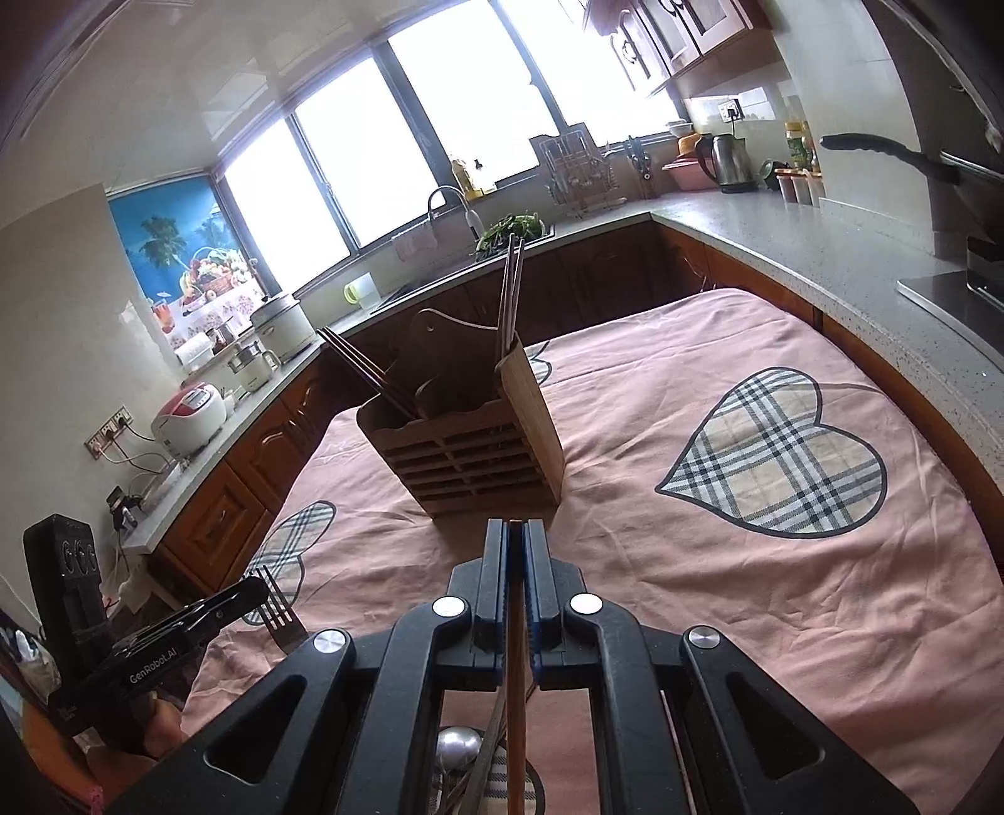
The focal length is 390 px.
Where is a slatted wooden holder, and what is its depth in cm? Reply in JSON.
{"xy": [489, 456], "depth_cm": 31.5}
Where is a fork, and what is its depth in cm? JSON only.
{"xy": [280, 618], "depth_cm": 19.6}
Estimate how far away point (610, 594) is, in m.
0.244
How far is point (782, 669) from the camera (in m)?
0.142
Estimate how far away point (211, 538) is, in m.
0.842
